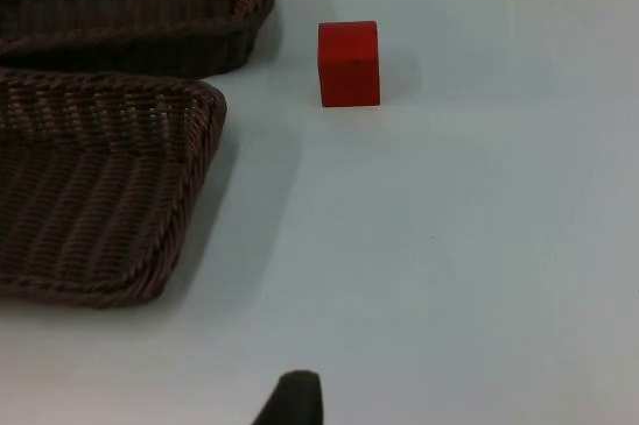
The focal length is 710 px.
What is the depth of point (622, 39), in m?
0.629
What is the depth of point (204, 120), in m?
0.496
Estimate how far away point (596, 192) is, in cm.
51.7
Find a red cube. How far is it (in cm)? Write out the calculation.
Position in the image: (350, 65)
Edges: (347, 22), (350, 106)
Span in pixels = sqrt((350 - 347)**2 + (106 - 22)**2) = 84 px
True span ~ 6.7 cm
Depth = focal length * true span / span in pixels = 710 * 6.7 / 84 = 56.6 cm
